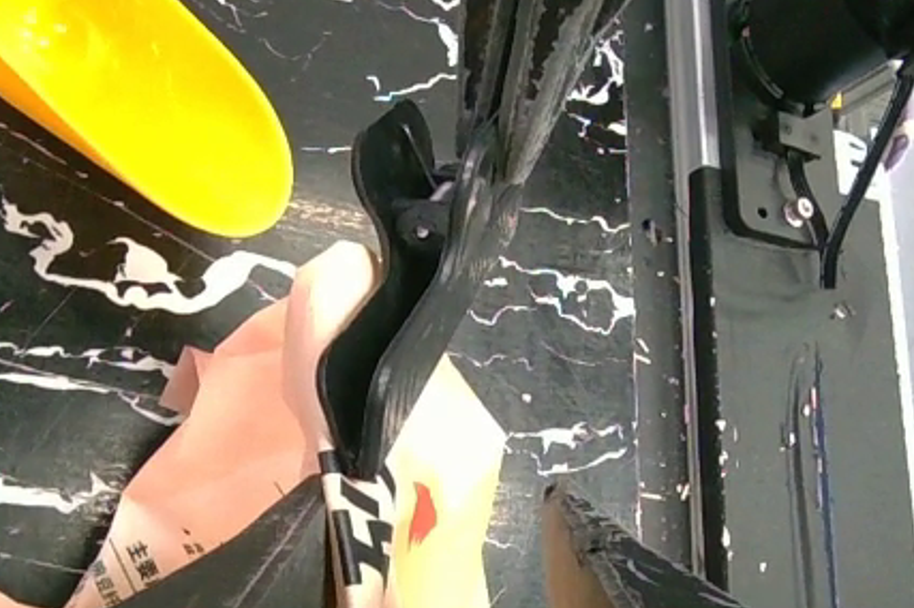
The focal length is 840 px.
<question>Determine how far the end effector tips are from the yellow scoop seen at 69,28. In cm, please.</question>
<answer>21.2</answer>
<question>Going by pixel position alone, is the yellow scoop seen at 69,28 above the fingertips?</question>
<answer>yes</answer>
